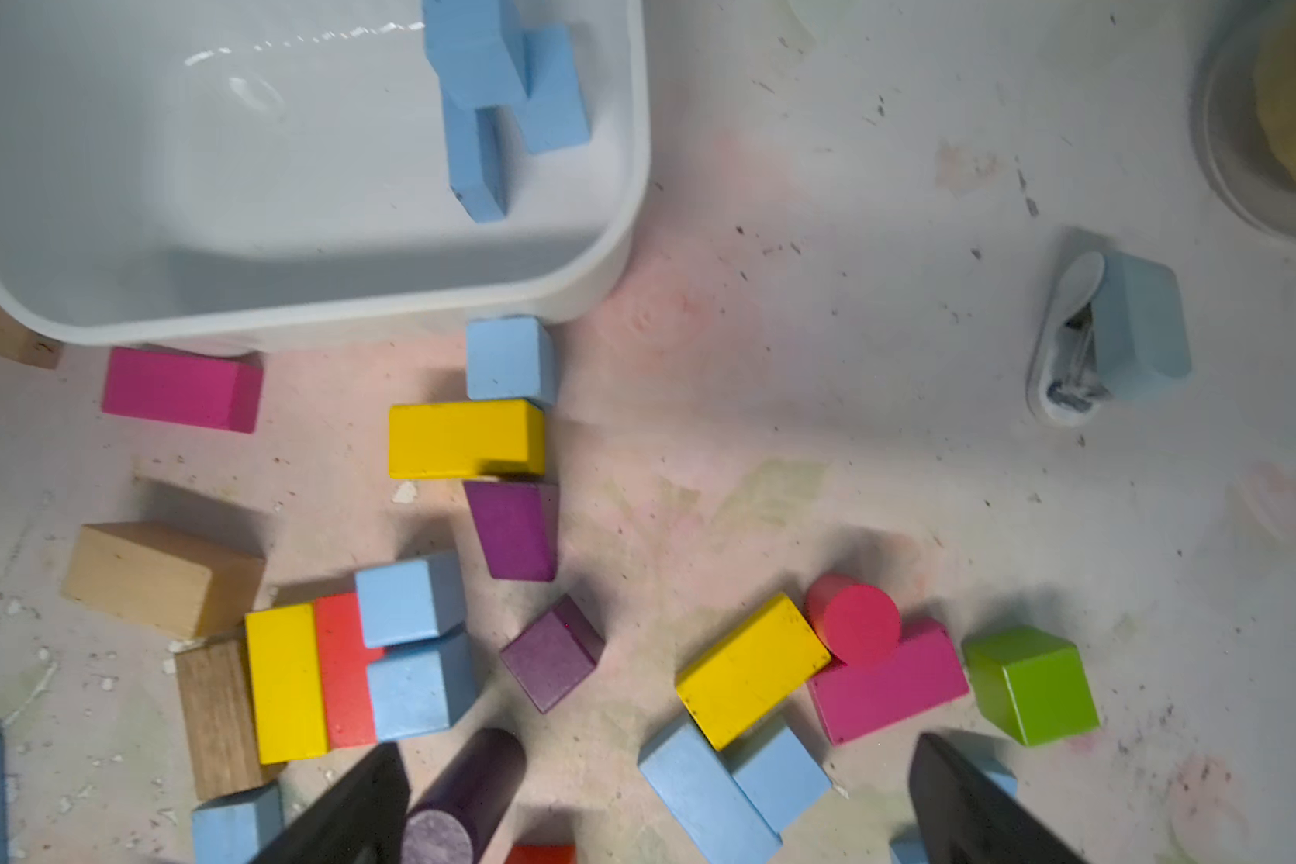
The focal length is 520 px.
Suppose a robot must pull the white tray at 212,199, not push it, so it ends up further off-centre in the image. Which side of the white tray at 212,199 should the gripper hold, left or right?
[a] right
[b] left
b
Would the white tray at 212,199 mostly fit inside a crop of the image's left half?
[a] no
[b] yes
b
